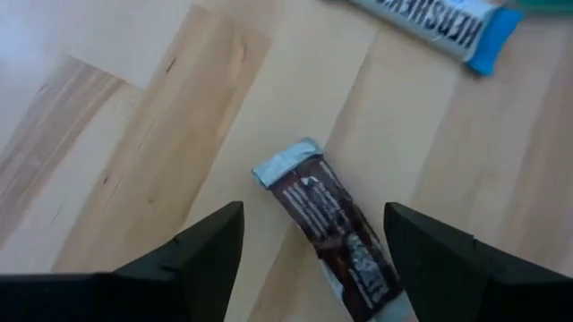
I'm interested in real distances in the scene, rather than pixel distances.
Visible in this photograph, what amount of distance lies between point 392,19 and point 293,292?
13.5 centimetres

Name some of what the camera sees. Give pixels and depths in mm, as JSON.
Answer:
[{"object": "dark brown bar", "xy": [336, 241], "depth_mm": 119}]

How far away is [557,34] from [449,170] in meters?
0.09

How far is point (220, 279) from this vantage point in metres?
0.08

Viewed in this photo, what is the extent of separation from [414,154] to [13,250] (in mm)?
183

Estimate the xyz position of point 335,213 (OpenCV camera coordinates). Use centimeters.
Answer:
(1.9, 2.1, 12.1)

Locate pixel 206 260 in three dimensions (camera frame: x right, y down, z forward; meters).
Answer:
(-0.020, 0.023, 0.070)

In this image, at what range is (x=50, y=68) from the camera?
0.431 feet

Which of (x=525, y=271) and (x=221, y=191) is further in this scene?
(x=221, y=191)

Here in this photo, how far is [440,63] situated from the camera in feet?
0.46

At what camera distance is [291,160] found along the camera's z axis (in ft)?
0.41

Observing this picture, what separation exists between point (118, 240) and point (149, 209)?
18 millimetres

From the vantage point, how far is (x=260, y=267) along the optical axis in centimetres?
12.8

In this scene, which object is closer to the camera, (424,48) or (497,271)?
(497,271)

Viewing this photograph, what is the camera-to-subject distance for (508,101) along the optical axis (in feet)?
0.46

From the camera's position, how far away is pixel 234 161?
132 millimetres

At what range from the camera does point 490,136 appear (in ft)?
0.46
